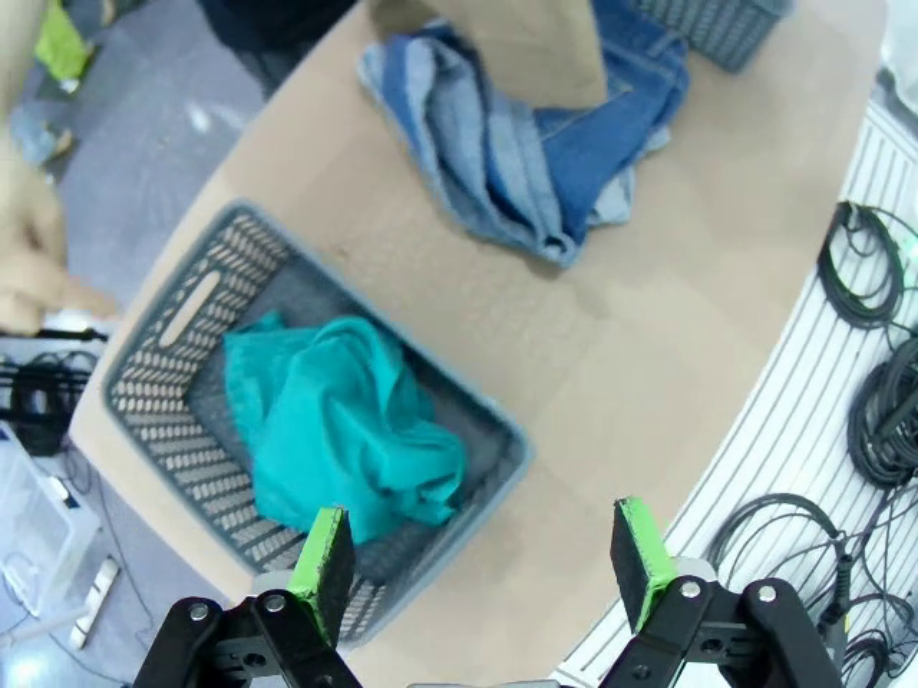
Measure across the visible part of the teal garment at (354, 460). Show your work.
Physical size: about 17.8 cm
Endpoints: (321, 326), (374, 538)
Apparent size = sqrt((374 - 321)^2 + (538 - 326)^2) = 219 px
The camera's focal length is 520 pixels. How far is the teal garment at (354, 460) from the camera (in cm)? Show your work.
Distance from the camera = focal length * physical size / apparent size = 520 * 17.8 / 219 = 42.3 cm
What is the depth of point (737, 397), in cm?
45.4
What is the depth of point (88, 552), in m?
1.408
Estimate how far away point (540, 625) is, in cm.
44.8
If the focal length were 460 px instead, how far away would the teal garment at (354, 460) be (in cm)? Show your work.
Distance from the camera = focal length * physical size / apparent size = 460 * 17.8 / 219 = 37.4 cm
